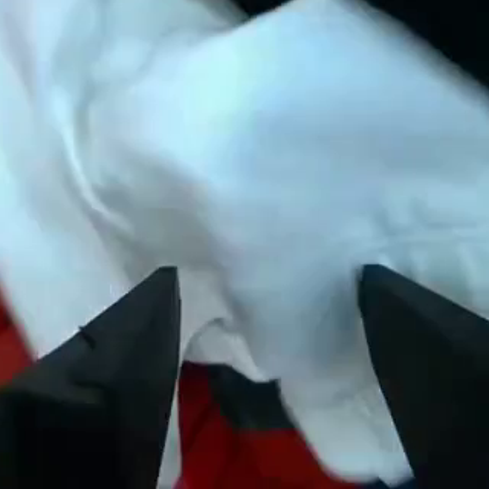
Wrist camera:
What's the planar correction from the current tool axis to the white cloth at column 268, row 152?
left by 2 mm, up by 31 mm
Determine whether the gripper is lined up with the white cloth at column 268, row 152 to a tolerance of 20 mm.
no
